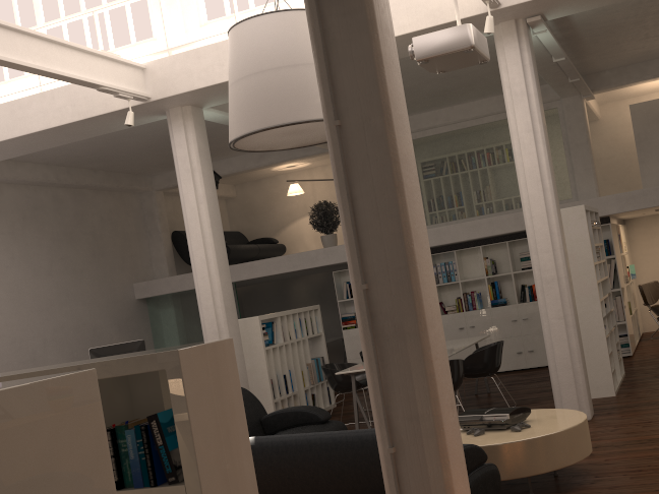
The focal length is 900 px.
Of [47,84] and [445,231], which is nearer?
[47,84]

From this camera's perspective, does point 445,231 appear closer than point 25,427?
No

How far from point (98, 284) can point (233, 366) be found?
47.7 feet

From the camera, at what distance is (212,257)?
12768 millimetres

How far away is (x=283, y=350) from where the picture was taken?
1408 cm

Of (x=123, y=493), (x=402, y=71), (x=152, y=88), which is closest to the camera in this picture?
(x=123, y=493)

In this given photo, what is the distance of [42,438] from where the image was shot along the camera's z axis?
3320 mm

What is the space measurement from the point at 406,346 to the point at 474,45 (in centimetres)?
386

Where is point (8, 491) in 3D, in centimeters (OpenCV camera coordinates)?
(-111, 84, 312)

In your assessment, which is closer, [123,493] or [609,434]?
[123,493]

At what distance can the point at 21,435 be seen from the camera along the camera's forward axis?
3.23 meters

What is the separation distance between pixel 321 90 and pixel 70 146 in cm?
1168

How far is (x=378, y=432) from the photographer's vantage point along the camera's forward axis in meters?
5.16

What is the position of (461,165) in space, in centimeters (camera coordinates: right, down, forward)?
(264, -163, 1806)

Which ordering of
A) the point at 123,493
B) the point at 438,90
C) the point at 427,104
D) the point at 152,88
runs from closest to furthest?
the point at 123,493, the point at 152,88, the point at 438,90, the point at 427,104

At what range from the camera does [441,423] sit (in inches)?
199

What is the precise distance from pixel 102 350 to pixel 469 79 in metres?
7.67

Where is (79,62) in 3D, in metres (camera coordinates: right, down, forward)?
(-2.96, -2.19, 10.99)

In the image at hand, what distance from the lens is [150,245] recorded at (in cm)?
2059

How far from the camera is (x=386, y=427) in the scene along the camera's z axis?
511cm

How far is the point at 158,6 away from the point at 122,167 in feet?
19.6

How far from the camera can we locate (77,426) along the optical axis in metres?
3.51

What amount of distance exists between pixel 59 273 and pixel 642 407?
11.3 metres
